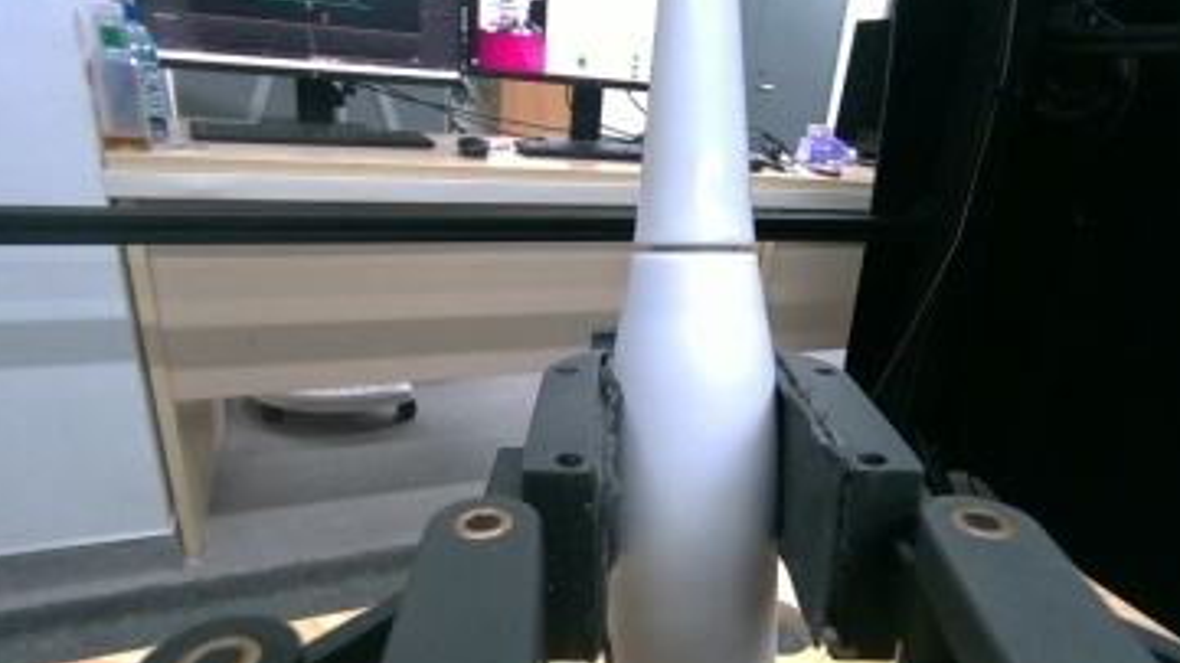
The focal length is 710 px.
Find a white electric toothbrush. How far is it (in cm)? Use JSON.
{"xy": [691, 406], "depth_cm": 9.4}
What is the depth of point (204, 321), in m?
1.171
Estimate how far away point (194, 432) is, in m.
1.351
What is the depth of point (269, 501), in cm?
146.9
